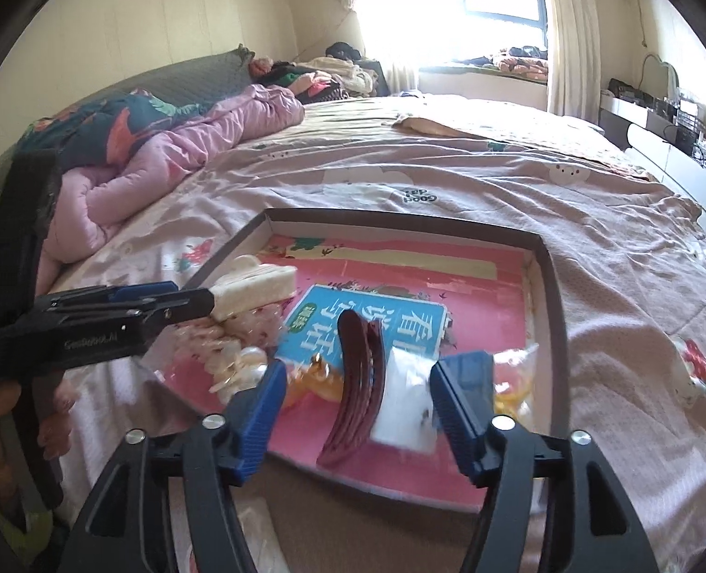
How far does the point at (286, 434) lie from the point of view of this shot? Use a full sentence.
From the lens, the point at (286, 434) is about 0.159 m away.
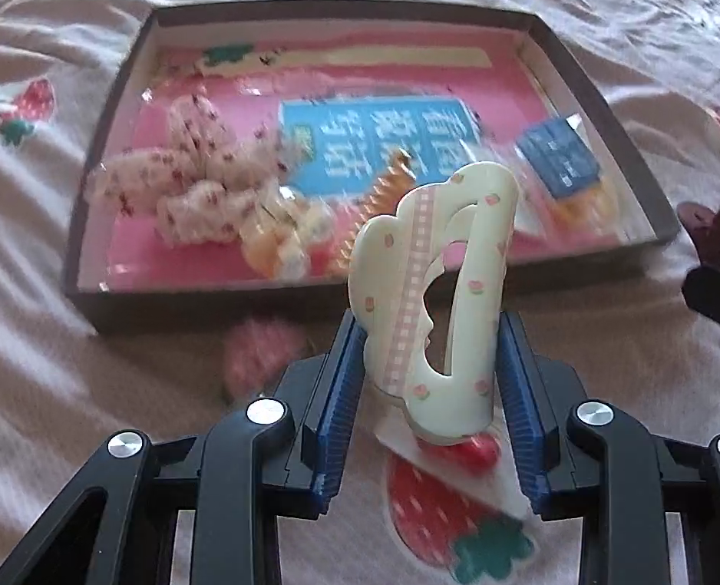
How far does the point at (499, 240) lie from the point of view of this shot? Use a full sentence.
From the lens, the point at (499, 240) is about 0.115 m away.
